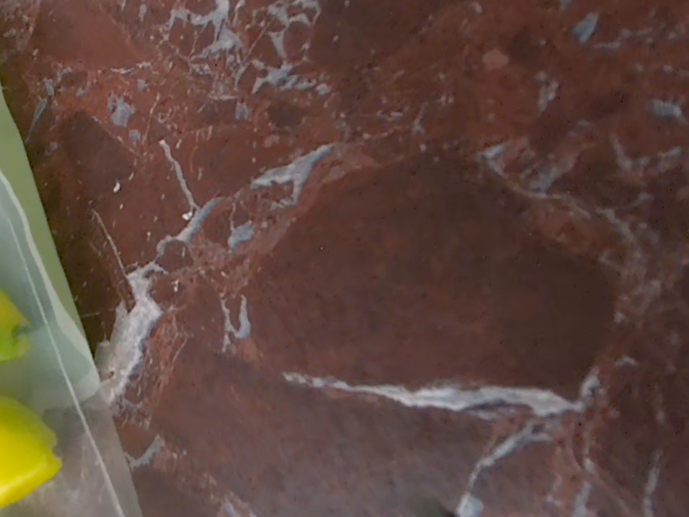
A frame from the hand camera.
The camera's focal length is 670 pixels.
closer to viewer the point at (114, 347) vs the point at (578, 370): The point at (578, 370).
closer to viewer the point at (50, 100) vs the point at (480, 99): The point at (480, 99).
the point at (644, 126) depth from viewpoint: 147 millimeters.
